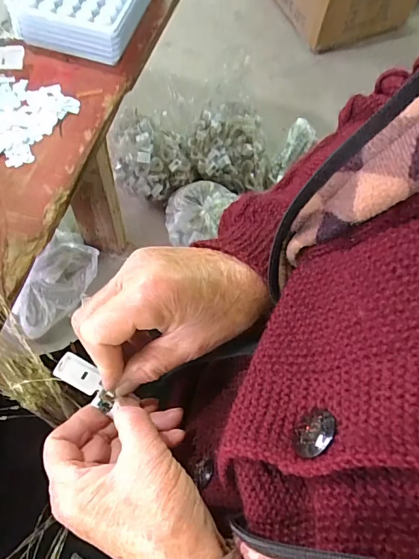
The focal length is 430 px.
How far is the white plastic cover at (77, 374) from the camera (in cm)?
27.2
